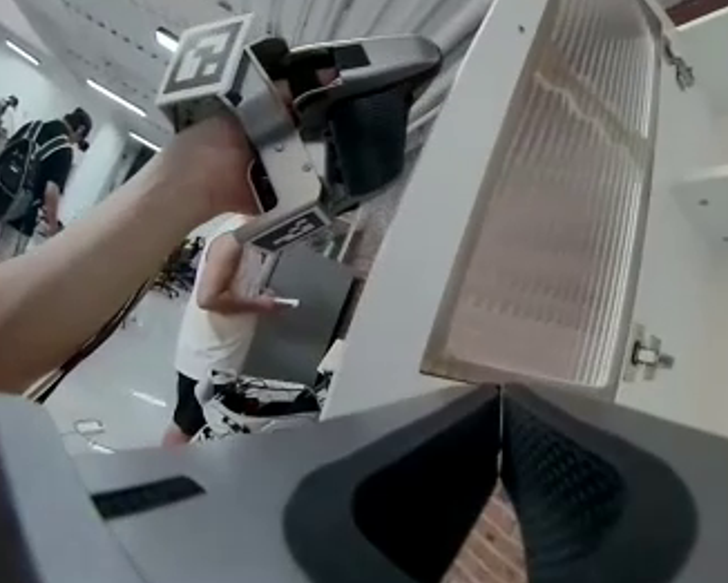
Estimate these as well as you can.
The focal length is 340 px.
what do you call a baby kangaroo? a joey
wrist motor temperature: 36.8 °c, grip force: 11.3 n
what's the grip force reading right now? the grip force is 11.3 n.
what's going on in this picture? a gripper is in front of an open white cabinet door with a ribbed see-through panel, while an arm with another gripper reaches in from the left and two people stand in the background.
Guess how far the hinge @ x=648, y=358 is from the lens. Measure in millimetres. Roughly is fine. about 269 mm
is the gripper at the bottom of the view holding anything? it doesn't look like it's holding an object, though its tips are right by the edge of the cabinet door.
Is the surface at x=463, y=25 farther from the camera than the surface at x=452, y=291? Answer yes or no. yes
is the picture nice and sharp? no, it's fairly soft and a bit blurry, especially in the background.
